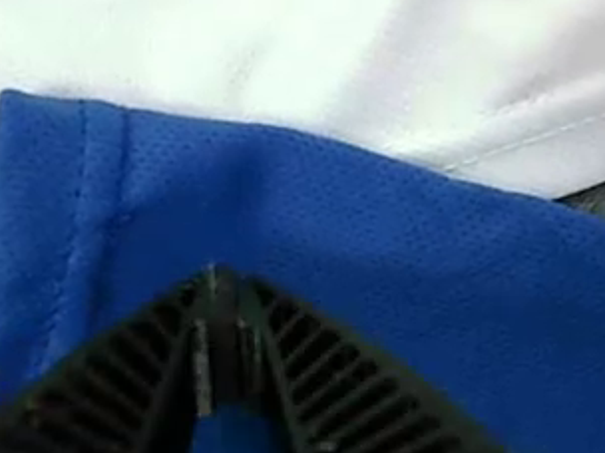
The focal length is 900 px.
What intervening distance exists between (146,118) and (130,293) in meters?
0.025

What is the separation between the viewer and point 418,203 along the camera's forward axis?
0.134m

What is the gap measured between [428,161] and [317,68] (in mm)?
23

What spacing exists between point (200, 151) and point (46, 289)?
28 millimetres

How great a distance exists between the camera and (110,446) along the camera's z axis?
95 millimetres

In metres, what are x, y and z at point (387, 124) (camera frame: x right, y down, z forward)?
(0.014, -0.016, 0.144)

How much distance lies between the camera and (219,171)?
12.9 cm

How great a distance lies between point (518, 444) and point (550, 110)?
0.052 metres

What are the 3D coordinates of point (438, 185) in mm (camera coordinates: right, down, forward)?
(20, -6, 134)

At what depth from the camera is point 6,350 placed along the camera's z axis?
12.2 cm

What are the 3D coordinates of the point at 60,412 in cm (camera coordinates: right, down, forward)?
(-2.6, 2.0, 9.9)

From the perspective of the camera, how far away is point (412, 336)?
0.138 metres

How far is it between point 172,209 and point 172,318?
0.017 m

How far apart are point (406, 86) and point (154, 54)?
41 millimetres

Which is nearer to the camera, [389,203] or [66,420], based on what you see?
[66,420]

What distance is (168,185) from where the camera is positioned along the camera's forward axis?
0.128 meters

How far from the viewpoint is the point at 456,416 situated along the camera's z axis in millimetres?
99

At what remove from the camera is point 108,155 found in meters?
0.127

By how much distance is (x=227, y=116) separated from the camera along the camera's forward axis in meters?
0.141

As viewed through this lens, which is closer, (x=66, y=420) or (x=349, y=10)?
(x=66, y=420)

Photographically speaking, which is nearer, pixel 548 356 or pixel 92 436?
pixel 92 436
